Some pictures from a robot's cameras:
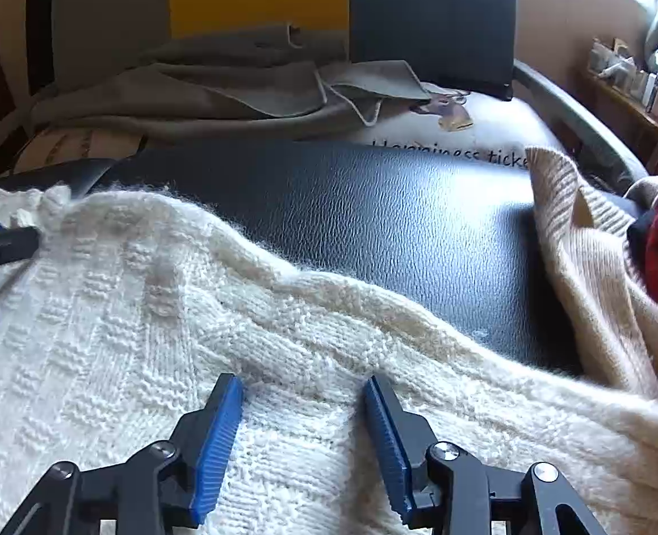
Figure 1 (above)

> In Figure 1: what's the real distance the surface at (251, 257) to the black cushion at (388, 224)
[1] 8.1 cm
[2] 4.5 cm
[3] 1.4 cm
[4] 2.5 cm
[1]
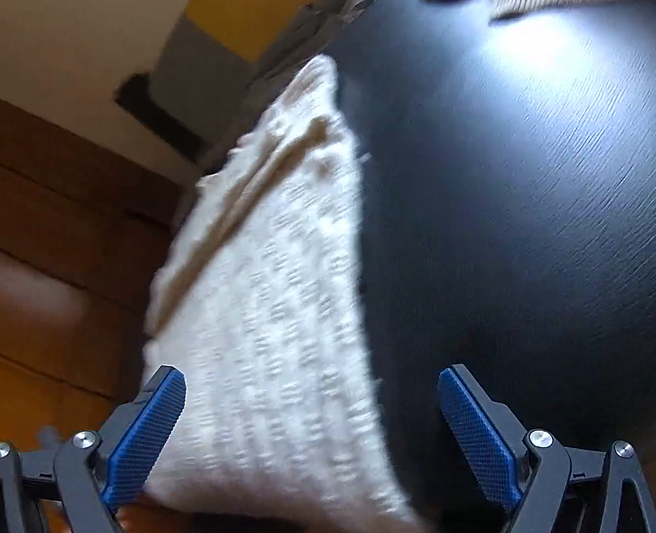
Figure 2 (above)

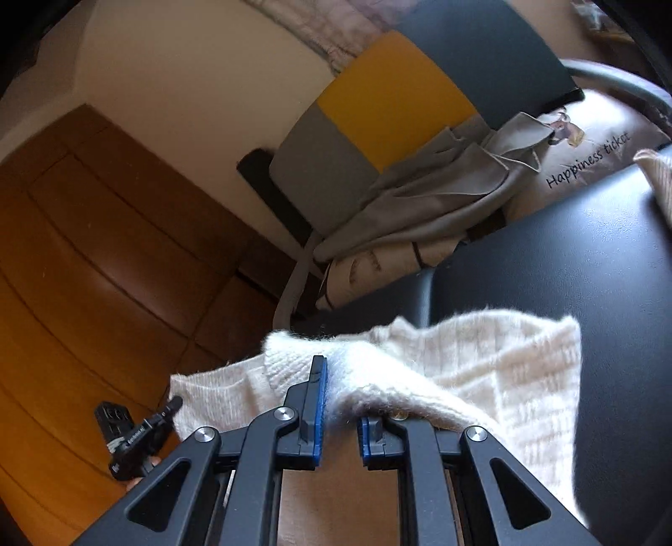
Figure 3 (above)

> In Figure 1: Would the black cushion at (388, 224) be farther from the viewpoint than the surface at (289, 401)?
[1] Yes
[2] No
[1]
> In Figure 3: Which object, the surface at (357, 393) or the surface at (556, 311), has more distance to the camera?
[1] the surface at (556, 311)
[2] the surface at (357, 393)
[1]
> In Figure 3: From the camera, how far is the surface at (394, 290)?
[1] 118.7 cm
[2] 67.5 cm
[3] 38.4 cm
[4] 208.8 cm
[3]
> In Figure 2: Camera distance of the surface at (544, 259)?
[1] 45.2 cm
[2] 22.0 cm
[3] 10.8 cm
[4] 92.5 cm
[3]
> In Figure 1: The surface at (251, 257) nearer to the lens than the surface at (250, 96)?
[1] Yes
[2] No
[1]
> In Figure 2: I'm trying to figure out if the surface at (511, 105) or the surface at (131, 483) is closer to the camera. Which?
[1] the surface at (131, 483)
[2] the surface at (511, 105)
[1]
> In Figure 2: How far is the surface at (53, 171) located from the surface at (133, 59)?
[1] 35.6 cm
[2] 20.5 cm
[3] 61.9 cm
[3]
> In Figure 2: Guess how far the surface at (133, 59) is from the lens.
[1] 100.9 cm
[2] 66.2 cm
[1]
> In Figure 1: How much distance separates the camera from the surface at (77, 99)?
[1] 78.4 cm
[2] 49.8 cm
[2]
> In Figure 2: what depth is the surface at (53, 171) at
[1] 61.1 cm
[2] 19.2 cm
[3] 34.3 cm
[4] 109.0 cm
[4]
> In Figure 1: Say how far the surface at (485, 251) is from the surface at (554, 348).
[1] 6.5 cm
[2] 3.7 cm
[1]
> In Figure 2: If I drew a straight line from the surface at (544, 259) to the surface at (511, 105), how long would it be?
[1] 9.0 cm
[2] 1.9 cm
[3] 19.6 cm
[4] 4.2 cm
[1]
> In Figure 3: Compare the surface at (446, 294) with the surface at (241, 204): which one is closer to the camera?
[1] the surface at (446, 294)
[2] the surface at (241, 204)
[1]
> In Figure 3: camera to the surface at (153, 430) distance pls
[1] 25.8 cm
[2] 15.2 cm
[1]
